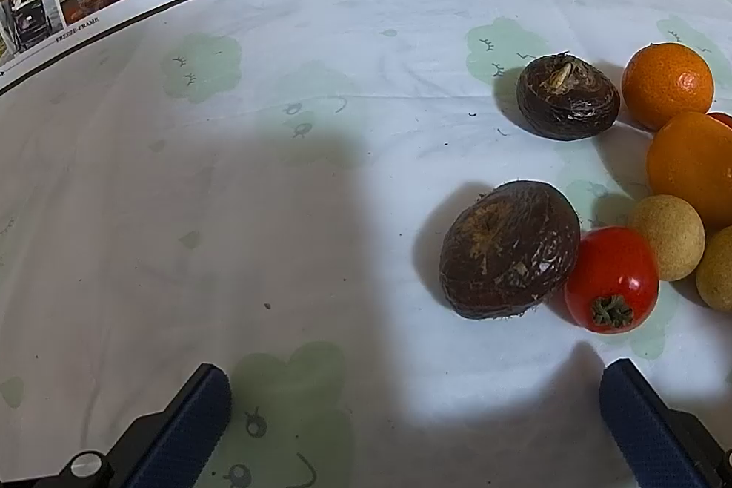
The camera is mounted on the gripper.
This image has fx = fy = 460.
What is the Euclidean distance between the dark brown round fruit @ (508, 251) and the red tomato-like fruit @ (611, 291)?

29 mm

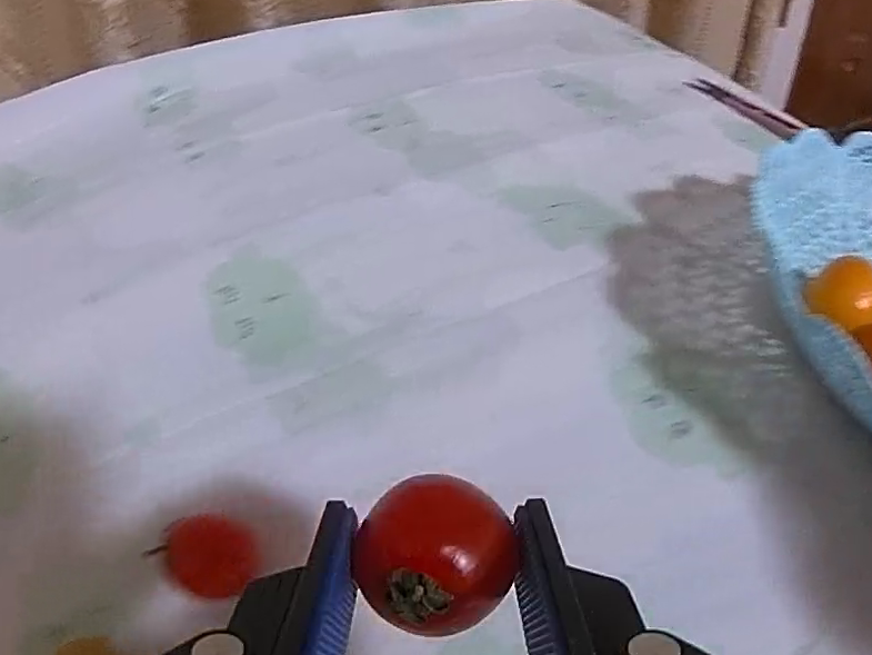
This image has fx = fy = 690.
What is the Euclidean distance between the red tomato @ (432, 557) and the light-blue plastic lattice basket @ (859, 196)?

311 mm

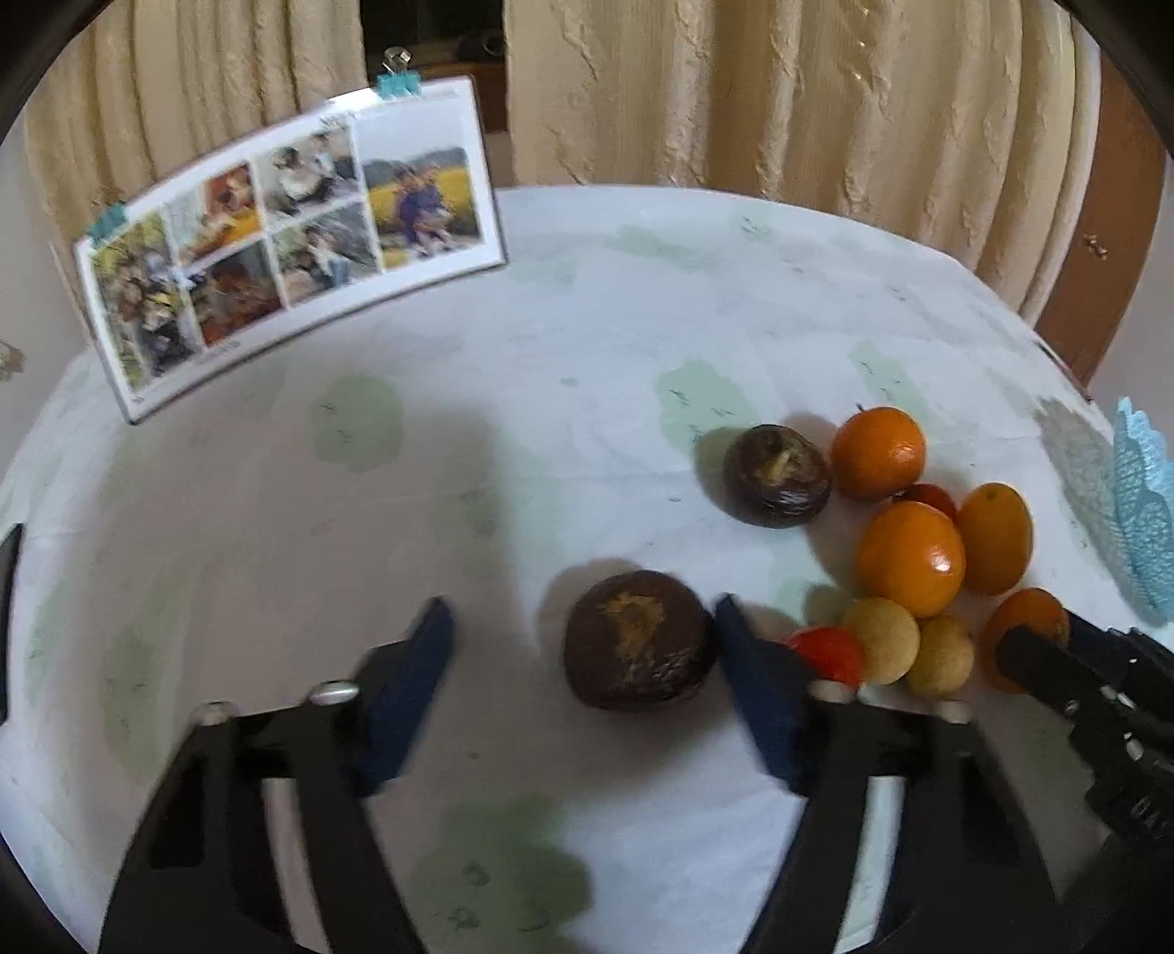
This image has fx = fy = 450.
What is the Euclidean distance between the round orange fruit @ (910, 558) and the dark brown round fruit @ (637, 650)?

89 mm

